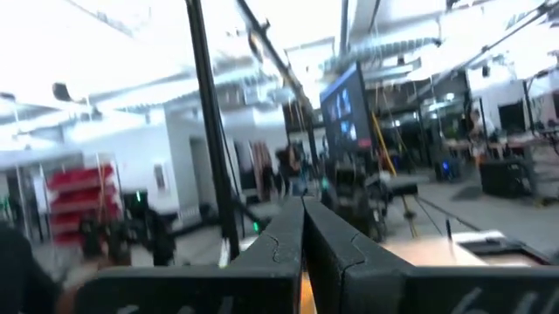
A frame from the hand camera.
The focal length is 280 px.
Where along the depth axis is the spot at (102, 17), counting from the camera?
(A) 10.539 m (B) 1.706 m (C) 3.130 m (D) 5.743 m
(C) 3.130 m
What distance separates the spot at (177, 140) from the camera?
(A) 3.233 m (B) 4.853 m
(B) 4.853 m
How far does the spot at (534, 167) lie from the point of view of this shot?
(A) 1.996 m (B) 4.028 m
(B) 4.028 m
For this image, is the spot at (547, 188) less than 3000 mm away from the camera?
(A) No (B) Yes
(A) No
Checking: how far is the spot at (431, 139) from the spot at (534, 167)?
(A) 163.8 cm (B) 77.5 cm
(A) 163.8 cm
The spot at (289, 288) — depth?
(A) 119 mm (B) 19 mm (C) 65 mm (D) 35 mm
(D) 35 mm
